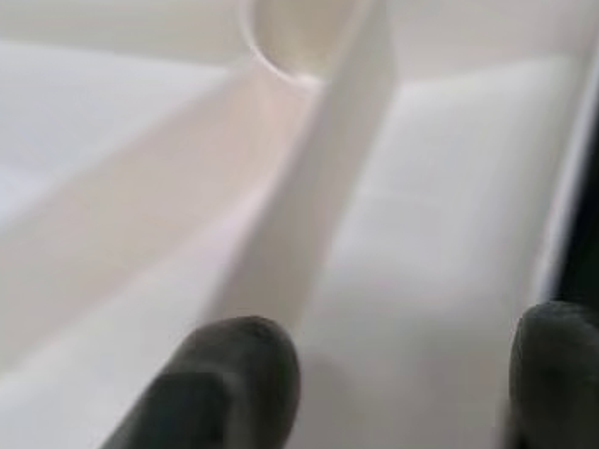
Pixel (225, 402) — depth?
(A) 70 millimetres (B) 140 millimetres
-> (A) 70 millimetres
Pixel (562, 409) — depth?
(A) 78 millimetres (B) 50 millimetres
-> (A) 78 millimetres
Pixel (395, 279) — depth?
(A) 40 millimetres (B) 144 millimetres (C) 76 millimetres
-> (B) 144 millimetres
